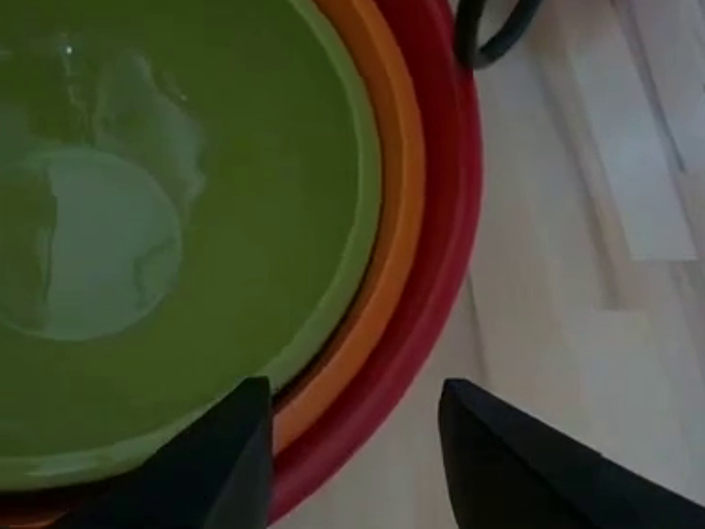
Camera-wise, the surface at x=677, y=283 or the orange bowl at x=391, y=163, which is closer? The orange bowl at x=391, y=163.
The surface at x=677, y=283 is how far from the orange bowl at x=391, y=163? About 8.7 in.
Please determine whether the surface at x=318, y=311 is closer to the camera than the surface at x=427, y=406. True or false? True.
Report the depth value at the surface at x=565, y=258. About 12.1 in.
What is the true 3D distance from the surface at x=318, y=311 to the surface at x=320, y=15? About 3.5 in.
